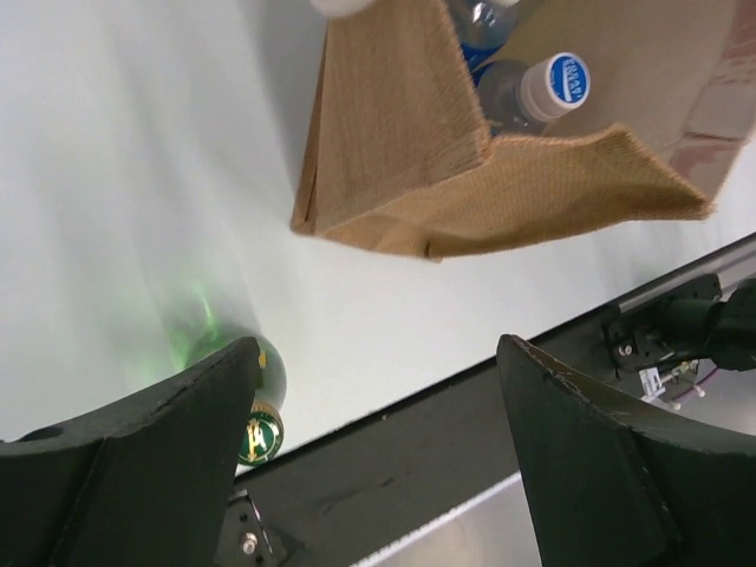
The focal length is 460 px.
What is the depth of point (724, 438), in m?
0.062
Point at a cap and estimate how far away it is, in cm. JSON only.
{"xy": [555, 88], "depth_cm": 24.2}
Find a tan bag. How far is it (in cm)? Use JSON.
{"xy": [408, 176], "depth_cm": 22.1}
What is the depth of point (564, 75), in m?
0.243
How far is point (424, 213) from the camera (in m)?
0.312
